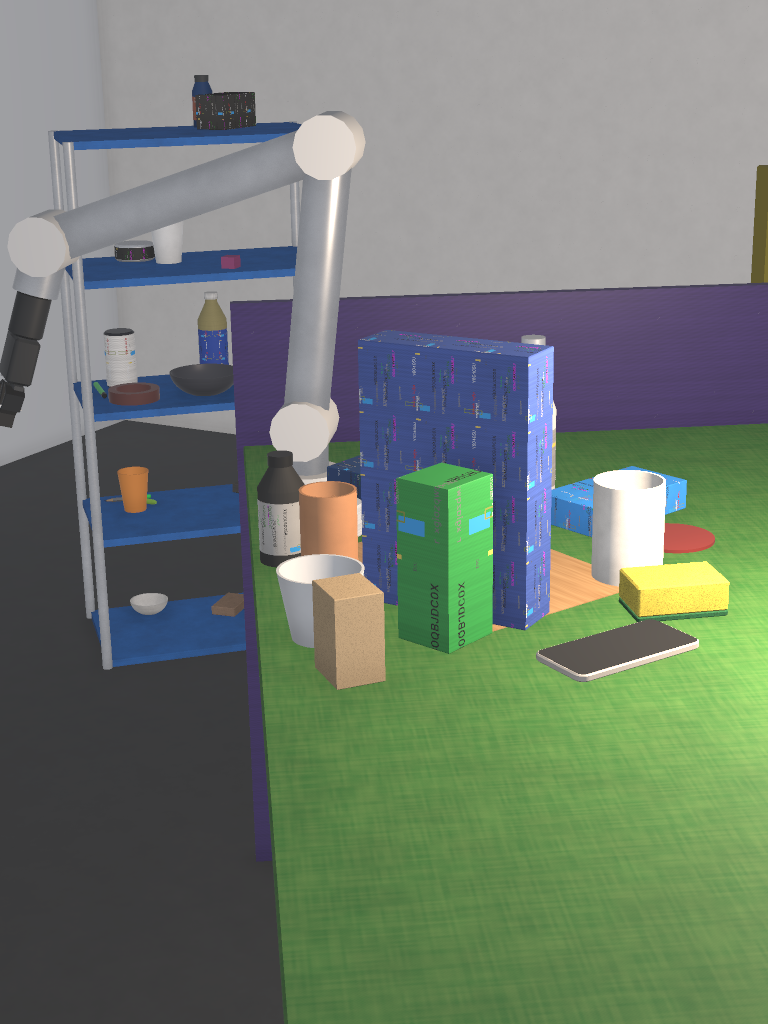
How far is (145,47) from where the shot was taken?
4955 millimetres

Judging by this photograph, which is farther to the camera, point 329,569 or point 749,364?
point 749,364

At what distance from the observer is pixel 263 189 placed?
6.642ft

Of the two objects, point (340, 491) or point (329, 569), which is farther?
point (340, 491)

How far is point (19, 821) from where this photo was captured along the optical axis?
9.021 ft

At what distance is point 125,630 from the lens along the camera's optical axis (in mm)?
3542

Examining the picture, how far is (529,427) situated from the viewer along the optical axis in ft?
5.270

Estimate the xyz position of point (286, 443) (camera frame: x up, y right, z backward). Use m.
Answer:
(0.090, -0.128, -2.089)

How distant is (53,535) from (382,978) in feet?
10.779

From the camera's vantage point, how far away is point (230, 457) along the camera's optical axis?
4.938 meters

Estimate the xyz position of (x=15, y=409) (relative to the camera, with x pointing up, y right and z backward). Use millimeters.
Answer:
(139, -499, -2151)

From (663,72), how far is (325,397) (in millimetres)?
2477

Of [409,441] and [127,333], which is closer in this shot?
[409,441]

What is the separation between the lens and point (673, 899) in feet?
3.841

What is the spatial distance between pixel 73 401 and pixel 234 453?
4.914 ft

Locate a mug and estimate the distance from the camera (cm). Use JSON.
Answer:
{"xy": [328, 519], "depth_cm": 178.2}

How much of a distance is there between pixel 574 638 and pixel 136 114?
379.4cm

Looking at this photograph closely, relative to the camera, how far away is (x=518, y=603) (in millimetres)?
1666
